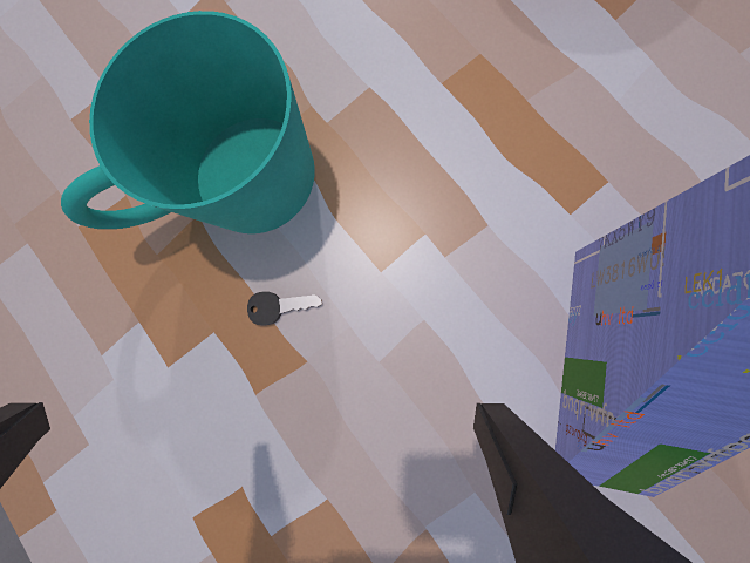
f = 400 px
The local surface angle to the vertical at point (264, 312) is 90°.
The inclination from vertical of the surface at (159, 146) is 7°.
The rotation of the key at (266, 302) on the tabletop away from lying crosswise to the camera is 6°.
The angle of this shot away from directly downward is 10°.
